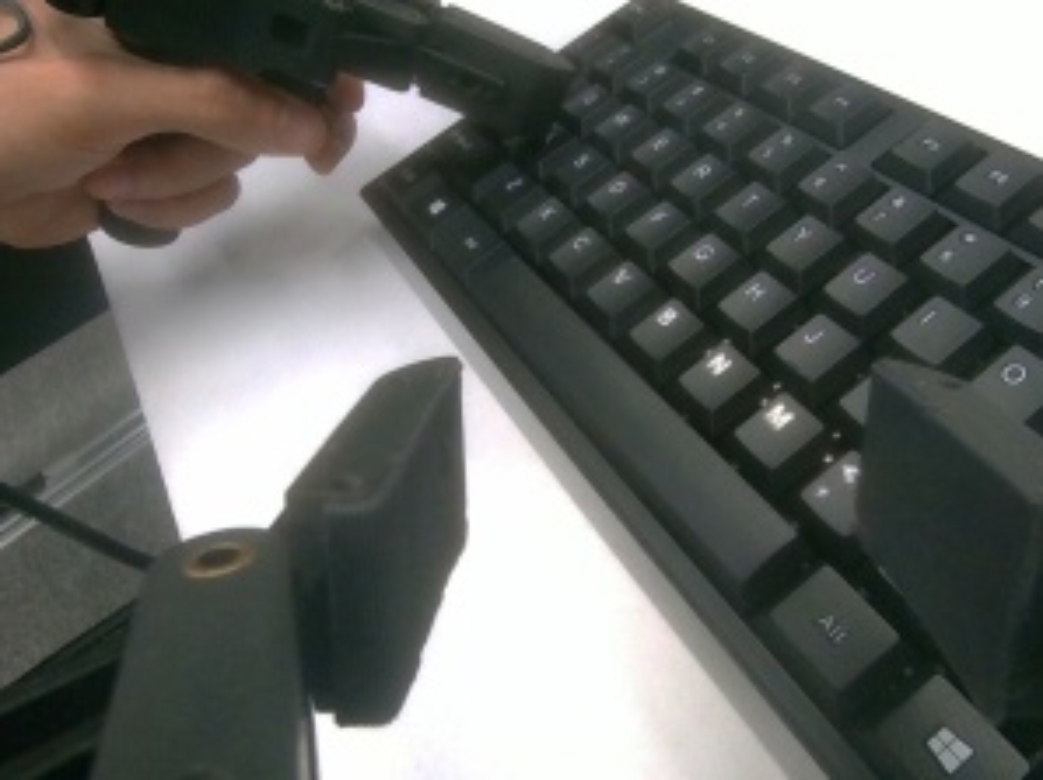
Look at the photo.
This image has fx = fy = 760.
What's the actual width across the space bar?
0.7 inches

